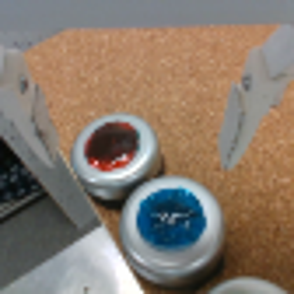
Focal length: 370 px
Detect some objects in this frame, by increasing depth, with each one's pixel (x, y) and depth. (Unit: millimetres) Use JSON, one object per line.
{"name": "white round container", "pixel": [169, 229], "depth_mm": 224}
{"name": "white round container", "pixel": [113, 127], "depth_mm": 288}
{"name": "black keyboard", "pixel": [19, 187], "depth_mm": 1953}

